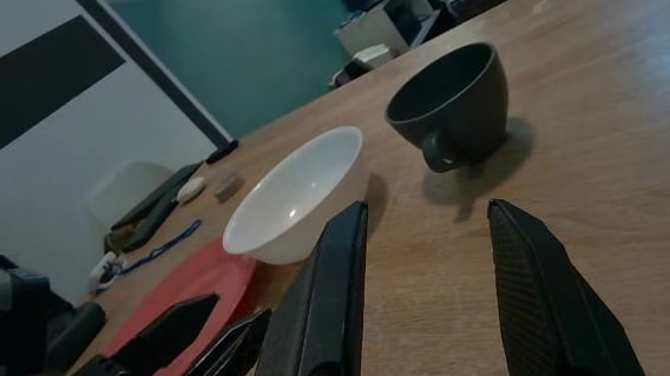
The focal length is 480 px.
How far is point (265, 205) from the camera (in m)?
0.445
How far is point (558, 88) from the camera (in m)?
0.353
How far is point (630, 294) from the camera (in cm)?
19.3
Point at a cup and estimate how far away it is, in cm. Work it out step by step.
Pixel: (450, 110)
Edge pixels: (412, 144), (504, 76)
Size in pixels = √((504 − 412)² + (144 − 76)²) = 114 px
True size ≈ 8.0 cm
Depth = focal length × true size ÷ size in pixels = 480 × 8.0 ÷ 114 = 33.7 cm
